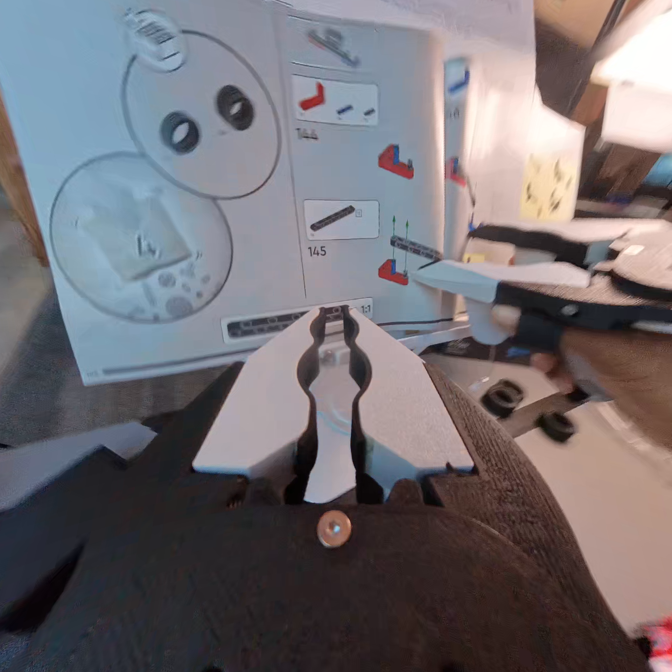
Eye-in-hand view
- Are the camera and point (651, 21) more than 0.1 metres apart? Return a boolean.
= True
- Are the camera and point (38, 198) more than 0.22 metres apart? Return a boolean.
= False
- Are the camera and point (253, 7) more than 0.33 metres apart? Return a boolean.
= False
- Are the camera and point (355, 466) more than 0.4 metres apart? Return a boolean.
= False
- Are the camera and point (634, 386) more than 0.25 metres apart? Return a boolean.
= False
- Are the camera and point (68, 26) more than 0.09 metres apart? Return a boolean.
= True
